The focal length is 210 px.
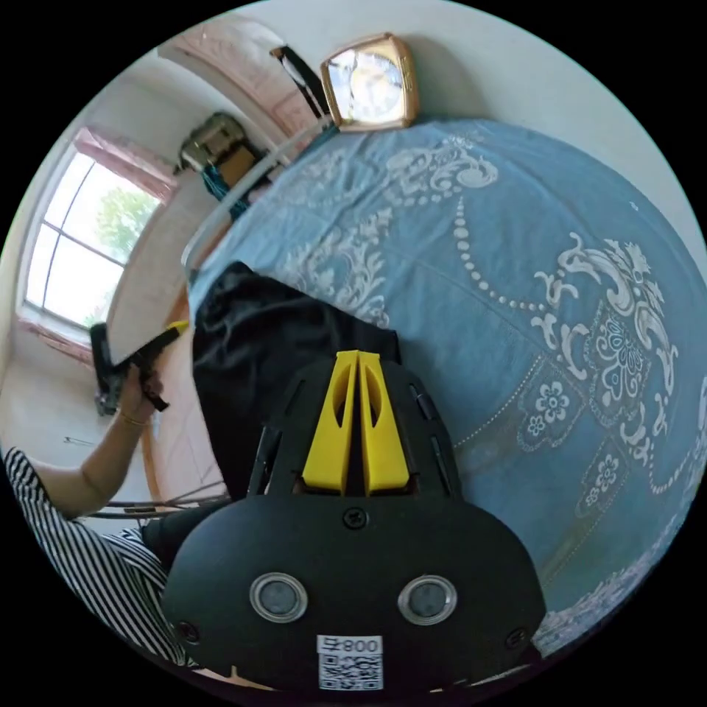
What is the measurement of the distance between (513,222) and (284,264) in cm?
41.4

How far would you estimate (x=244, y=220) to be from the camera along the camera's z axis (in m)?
0.604

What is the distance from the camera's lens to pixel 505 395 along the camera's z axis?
0.173 metres

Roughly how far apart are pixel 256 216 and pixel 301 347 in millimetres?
612

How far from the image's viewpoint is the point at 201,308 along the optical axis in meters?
0.412

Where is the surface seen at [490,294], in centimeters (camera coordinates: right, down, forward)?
(15.5, -7.4, 20.1)

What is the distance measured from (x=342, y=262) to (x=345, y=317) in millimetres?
115

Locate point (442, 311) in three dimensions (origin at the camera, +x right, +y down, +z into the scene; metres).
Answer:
(0.100, -0.055, 0.224)

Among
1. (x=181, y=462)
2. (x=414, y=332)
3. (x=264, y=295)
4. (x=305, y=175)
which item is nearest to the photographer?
(x=414, y=332)

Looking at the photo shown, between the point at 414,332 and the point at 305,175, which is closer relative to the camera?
the point at 414,332

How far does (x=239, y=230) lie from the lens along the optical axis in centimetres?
59.1

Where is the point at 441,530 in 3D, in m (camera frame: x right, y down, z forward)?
(0.023, 0.045, 0.041)

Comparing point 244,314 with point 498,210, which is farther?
point 244,314

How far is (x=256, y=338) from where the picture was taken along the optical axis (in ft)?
1.051

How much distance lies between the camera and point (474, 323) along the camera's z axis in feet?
0.669

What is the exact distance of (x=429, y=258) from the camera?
248 millimetres

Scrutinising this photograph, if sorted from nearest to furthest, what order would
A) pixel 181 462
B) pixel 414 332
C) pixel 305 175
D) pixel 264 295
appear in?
pixel 414 332, pixel 264 295, pixel 305 175, pixel 181 462

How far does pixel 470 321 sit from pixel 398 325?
0.279 ft

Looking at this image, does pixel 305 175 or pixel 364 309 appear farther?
pixel 305 175

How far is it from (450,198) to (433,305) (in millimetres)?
207

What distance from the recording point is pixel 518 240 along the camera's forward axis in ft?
0.637

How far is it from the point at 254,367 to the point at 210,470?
1645 millimetres

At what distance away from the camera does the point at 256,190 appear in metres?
1.504
